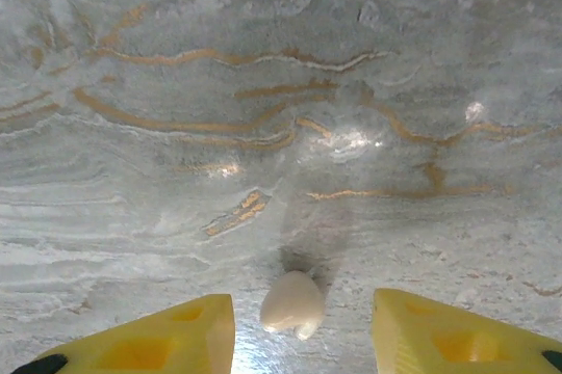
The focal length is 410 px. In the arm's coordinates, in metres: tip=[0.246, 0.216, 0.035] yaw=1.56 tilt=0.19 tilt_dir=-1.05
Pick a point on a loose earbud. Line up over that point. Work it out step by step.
Loose earbud: at (292, 303)
Spot straight below the gripper: (316, 243)
Gap right in the picture ≈ -0.006 m
Gap up in the picture ≈ -0.015 m
Picture right, in the arm's axes = (cos(yaw), sin(yaw)) = (cos(1.56), sin(1.56)) = (0.011, 1.000)
Picture up, in the arm's axes = (-sin(yaw), cos(yaw)) = (-1.000, 0.011)
Move = gap right × picture right + gap up × picture up = -0.006 × (0.011, 1.000) + (-0.015) × (-1.000, 0.011) = (0.015, -0.006) m
Target = tip + move = (0.246, 0.216) + (0.015, -0.006) = (0.261, 0.210) m
Length of the move = √(0.015² + (-0.006)²) = 0.016 m
Lined up before moving (within 0.02 m)? 0.016 < 0.02, so yes
